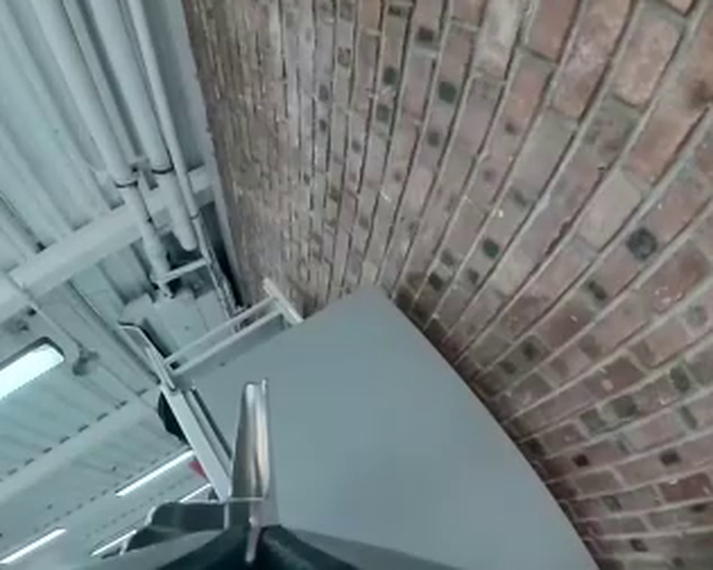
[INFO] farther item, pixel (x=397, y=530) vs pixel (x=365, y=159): Pixel (x=365, y=159).
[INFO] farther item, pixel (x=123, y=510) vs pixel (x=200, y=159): Pixel (x=123, y=510).
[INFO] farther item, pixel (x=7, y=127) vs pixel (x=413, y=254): Pixel (x=7, y=127).
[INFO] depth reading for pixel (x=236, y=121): 112.8cm.
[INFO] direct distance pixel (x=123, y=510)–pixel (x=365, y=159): 456.4cm.
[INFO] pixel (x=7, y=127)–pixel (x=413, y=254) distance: 164.1cm.
